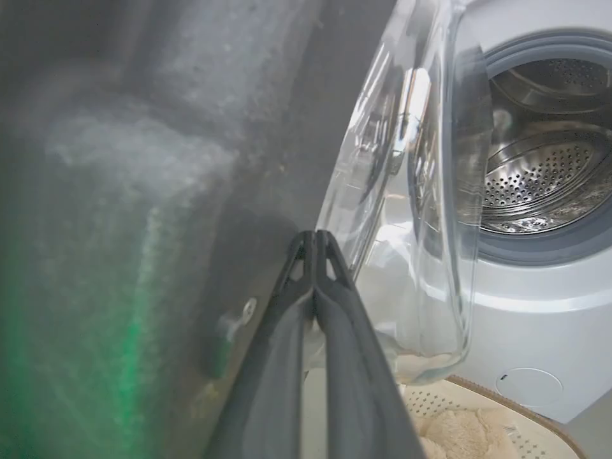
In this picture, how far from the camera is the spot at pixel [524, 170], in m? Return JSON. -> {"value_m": 0.721}
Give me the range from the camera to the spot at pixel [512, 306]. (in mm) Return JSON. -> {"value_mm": 512}
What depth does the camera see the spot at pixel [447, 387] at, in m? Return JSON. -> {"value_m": 0.494}
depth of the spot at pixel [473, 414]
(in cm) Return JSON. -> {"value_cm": 47.5}
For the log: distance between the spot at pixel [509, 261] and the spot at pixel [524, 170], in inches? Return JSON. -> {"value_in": 14.1}
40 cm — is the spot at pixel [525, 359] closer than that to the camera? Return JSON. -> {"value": false}
